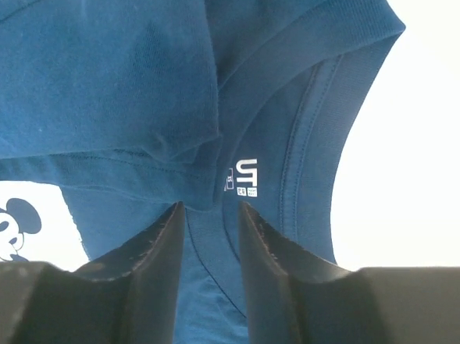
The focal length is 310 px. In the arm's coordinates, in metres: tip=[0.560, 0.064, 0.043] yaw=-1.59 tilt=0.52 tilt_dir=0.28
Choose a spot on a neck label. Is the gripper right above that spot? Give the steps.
Neck label: at (243, 179)
Going straight down, the gripper lands at: (214, 198)
Offset right in the picture ≈ 0.016 m
Offset up in the picture ≈ 0.009 m
Picture right, in the arm's axes = (cos(yaw), sin(yaw)) = (cos(-1.59), sin(-1.59)) = (-0.019, -1.000)
Picture up, in the arm's axes = (-sin(yaw), cos(yaw)) = (1.000, -0.019)
Move = offset right * picture right + offset up * picture up = 0.016 * (-0.019, -1.000) + 0.009 * (1.000, -0.019) = (0.009, -0.016) m
Goal = tip + move = (0.560, 0.064) + (0.009, -0.016) = (0.569, 0.048) m
Length of the move = sqrt(0.009^2 + (-0.016)^2) = 0.018 m
Lined up (within 0.02 m)? 0.018 < 0.02, so yes
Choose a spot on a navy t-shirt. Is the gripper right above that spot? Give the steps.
Navy t-shirt: at (117, 80)
Going straight down, the gripper lands at: (214, 198)
Offset right in the picture ≈ -0.025 m
Offset up in the picture ≈ 0.065 m
Picture right, in the arm's axes = (cos(yaw), sin(yaw)) = (cos(-1.59), sin(-1.59)) = (-0.019, -1.000)
Picture up, in the arm's axes = (-sin(yaw), cos(yaw)) = (1.000, -0.019)
Move = offset right * picture right + offset up * picture up = -0.025 * (-0.019, -1.000) + 0.065 * (1.000, -0.019) = (0.065, 0.024) m
Goal = tip + move = (0.560, 0.064) + (0.065, 0.024) = (0.625, 0.088) m
Length of the move = sqrt(0.065^2 + 0.024^2) = 0.069 m
Lined up (within 0.02 m)? 0.069 >= 0.02, so no
